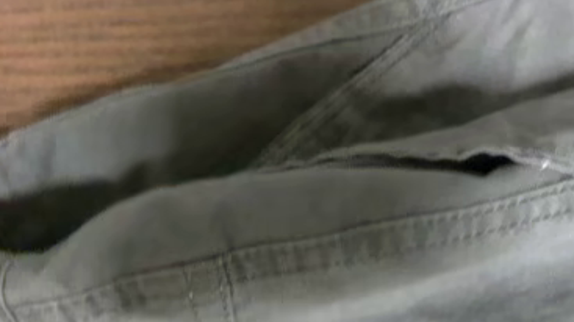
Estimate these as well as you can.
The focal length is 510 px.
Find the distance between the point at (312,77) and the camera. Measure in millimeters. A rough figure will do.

179 mm.

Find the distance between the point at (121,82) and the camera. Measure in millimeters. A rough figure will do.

181 mm.

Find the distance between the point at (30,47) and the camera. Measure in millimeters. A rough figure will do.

181 mm.

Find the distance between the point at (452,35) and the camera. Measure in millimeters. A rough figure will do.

184 mm.

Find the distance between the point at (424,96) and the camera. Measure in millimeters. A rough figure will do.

181 mm.

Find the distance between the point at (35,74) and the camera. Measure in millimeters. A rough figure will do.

180 mm.

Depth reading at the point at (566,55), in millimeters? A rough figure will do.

184 mm.

